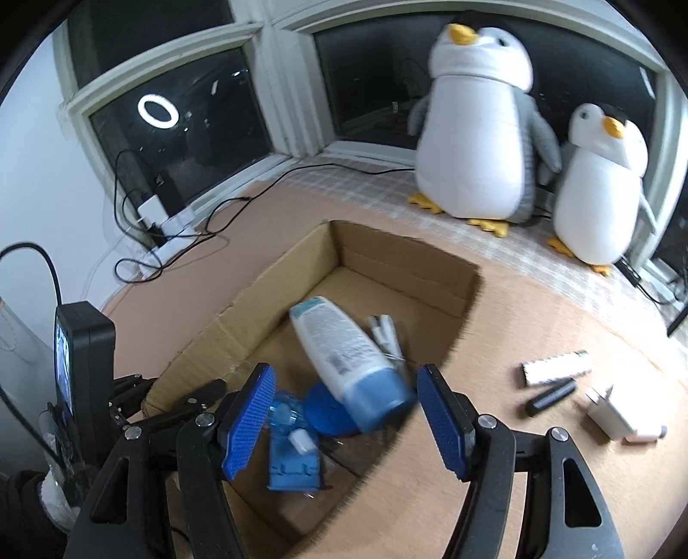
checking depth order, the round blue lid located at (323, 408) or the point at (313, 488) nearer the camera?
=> the point at (313, 488)
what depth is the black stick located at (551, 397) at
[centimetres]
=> 15.7 cm
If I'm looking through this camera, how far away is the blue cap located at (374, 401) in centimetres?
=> 16.1 cm
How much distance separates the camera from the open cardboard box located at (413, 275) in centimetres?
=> 24.4 cm
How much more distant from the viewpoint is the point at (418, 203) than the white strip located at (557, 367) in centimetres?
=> 19.1 cm
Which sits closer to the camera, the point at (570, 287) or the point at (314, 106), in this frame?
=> the point at (570, 287)
